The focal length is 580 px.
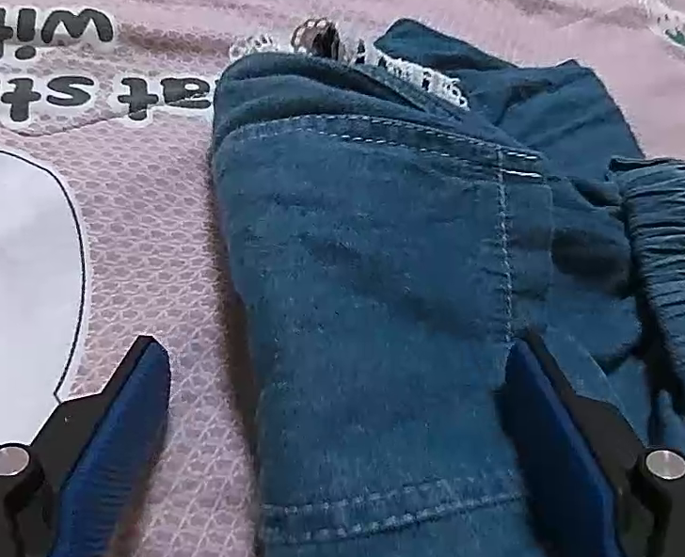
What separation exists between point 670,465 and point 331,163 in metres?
0.10

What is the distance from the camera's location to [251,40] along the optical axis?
0.696 feet

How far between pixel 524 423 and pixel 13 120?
0.17m

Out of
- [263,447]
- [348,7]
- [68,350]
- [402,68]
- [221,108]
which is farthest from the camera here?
[348,7]

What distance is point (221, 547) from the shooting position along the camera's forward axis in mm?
117

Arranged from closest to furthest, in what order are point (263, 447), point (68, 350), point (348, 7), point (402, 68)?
point (263, 447), point (68, 350), point (402, 68), point (348, 7)

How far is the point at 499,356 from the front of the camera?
12.6 centimetres

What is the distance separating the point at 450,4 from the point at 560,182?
168 mm

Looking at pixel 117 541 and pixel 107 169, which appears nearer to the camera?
pixel 117 541

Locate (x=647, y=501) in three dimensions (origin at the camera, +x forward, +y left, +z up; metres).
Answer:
(0.073, -0.045, -0.035)

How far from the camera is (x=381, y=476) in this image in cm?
9.8

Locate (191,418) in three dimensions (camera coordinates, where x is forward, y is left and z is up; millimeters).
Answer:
(133, 36, -34)

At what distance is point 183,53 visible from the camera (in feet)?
0.65

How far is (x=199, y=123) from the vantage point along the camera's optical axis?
0.18m

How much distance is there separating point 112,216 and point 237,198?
1.96 inches

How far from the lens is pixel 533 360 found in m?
0.11

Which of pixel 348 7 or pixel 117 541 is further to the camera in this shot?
pixel 348 7

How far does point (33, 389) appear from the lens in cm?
12.4

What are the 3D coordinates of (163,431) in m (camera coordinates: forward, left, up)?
(0.129, 0.042, -0.037)

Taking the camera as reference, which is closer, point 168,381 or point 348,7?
point 168,381

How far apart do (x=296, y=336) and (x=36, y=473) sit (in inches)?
2.14

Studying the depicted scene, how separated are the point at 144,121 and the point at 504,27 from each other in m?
0.20

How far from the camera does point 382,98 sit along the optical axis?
0.15m
